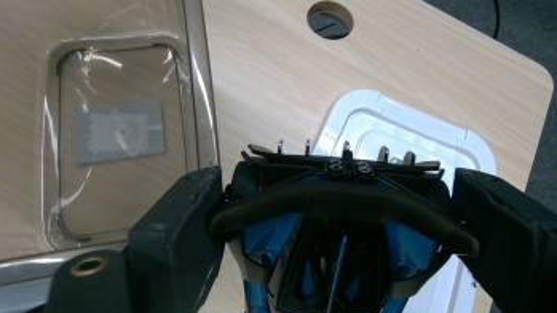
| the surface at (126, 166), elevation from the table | 0 cm |
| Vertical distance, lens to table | 29 cm |
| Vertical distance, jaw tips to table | 19 cm |
